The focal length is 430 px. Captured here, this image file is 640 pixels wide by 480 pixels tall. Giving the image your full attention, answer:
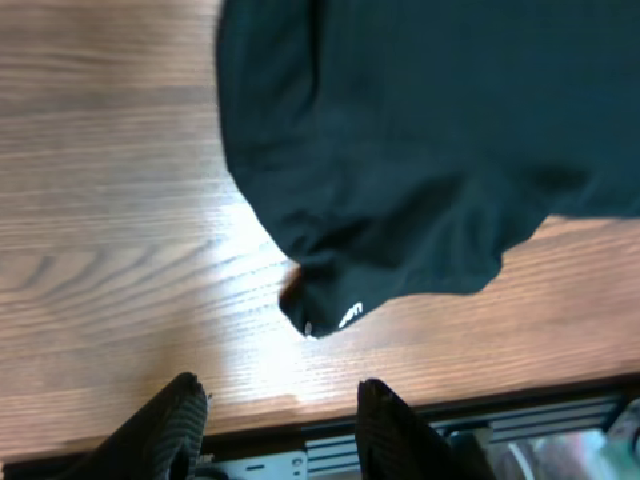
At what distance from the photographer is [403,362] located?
36.0 centimetres

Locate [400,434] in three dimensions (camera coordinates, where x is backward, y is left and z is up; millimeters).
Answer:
(-68, -12, -30)

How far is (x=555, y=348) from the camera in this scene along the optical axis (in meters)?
0.392

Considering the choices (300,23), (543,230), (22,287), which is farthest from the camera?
(543,230)

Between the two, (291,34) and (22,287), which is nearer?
(291,34)

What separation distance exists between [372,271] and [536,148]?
0.121 m

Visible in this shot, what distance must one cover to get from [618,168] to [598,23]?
9.8 centimetres

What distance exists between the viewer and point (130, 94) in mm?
199

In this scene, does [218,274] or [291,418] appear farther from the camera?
[291,418]

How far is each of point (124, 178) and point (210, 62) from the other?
0.076 meters

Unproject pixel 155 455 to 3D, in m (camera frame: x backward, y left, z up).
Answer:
(-0.062, 0.025, -0.032)

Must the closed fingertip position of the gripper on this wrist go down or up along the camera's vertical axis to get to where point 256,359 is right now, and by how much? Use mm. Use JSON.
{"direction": "down", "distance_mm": 56}

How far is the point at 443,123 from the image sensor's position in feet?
0.803

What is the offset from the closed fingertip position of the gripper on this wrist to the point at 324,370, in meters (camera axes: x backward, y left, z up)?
(-0.250, -0.012, -0.069)

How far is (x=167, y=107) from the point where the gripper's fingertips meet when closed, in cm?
16.4

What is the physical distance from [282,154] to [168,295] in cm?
11.8

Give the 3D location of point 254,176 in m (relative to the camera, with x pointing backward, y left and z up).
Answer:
(-0.236, 0.037, 0.035)

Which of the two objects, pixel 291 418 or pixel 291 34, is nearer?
pixel 291 34

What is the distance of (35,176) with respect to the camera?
0.210 meters

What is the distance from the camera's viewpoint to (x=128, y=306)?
0.269m

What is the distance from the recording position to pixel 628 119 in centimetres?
27.0

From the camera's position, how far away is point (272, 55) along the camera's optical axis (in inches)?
8.00

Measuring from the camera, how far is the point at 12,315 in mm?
254

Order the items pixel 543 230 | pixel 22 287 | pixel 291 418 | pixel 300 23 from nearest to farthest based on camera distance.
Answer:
pixel 300 23 < pixel 22 287 < pixel 543 230 < pixel 291 418

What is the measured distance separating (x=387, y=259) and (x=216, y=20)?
0.161m

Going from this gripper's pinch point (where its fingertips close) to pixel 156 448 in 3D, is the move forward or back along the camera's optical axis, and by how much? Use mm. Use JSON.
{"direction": "back", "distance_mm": 32}

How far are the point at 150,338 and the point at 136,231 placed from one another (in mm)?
87
